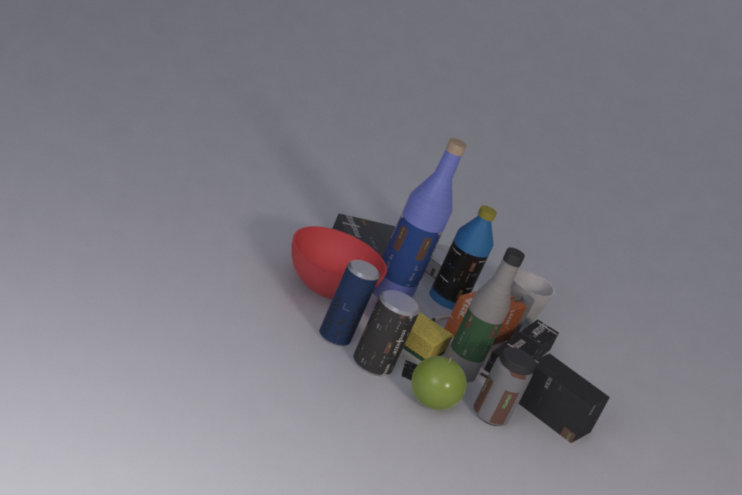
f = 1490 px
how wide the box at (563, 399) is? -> About 0.12 m.
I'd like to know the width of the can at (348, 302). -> About 0.05 m.
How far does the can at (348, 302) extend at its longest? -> About 0.14 m.
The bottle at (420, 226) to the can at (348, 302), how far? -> About 0.23 m.
